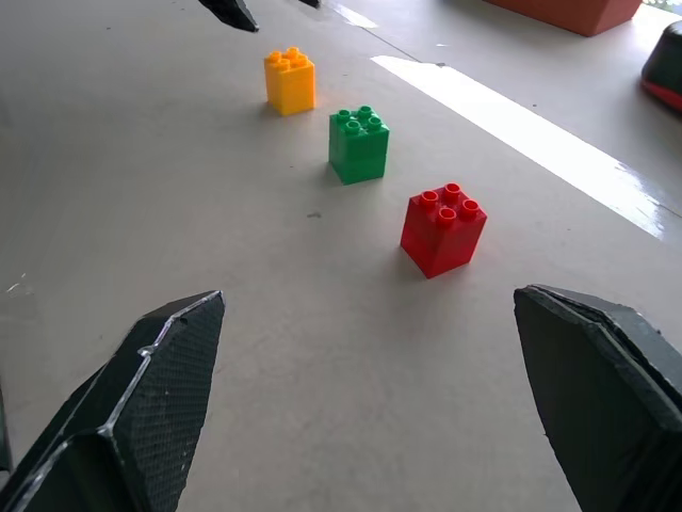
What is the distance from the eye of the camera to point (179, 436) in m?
0.074

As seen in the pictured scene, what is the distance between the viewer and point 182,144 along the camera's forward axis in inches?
12.39

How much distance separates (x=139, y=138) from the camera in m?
0.320

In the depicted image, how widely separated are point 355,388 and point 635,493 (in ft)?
0.444

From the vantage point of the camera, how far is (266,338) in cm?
20.6

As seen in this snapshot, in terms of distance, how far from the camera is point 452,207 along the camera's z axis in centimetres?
22.2

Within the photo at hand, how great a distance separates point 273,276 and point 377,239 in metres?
0.066

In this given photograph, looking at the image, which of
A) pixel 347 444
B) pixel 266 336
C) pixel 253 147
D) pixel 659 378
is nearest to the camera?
pixel 659 378

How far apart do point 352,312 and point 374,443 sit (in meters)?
0.066

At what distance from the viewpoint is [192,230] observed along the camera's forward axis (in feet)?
0.834

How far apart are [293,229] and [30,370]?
0.492 ft

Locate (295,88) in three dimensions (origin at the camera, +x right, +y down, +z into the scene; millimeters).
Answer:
(-31, -133, 330)

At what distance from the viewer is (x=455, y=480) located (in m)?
0.164

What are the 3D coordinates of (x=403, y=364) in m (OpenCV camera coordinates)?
(0.032, 0.051, 0.198)

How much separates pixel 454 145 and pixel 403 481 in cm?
24.0

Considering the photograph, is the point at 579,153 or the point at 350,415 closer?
the point at 350,415

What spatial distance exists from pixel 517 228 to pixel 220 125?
0.235 meters

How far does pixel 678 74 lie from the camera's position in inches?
13.72

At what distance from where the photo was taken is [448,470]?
0.167m

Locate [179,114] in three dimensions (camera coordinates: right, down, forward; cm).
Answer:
(-12.9, -11.7, 34.4)

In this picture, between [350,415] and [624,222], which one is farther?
[624,222]

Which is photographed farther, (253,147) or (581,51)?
(581,51)

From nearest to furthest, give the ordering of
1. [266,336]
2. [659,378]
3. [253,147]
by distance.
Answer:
[659,378]
[266,336]
[253,147]
